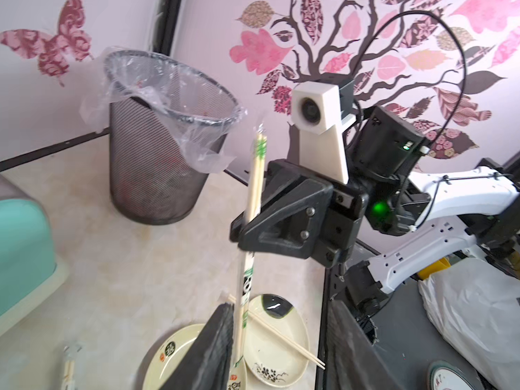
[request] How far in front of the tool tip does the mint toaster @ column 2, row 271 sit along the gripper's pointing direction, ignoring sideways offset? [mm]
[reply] 125 millimeters.
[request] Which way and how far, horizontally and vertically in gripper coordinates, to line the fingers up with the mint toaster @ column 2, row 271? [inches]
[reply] Left 11.9 inches / down 4.2 inches.
